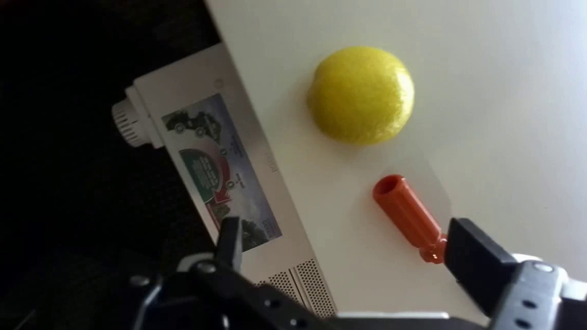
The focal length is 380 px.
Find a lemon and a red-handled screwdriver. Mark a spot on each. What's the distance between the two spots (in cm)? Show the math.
Lemon: pixel (363, 96), depth ≈ 25.2 cm
Red-handled screwdriver: pixel (407, 218), depth ≈ 29.6 cm
Offset across the image ≈ 9.6 cm
Depth offset = 29.6 - 25.2 = 4.4 cm
Straight-line distance = √(offset across the image² + depth offset²) = √(9.6² + 4.4²) = 10.6 cm
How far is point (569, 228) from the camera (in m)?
0.337
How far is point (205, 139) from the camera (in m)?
0.459
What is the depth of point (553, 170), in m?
0.321
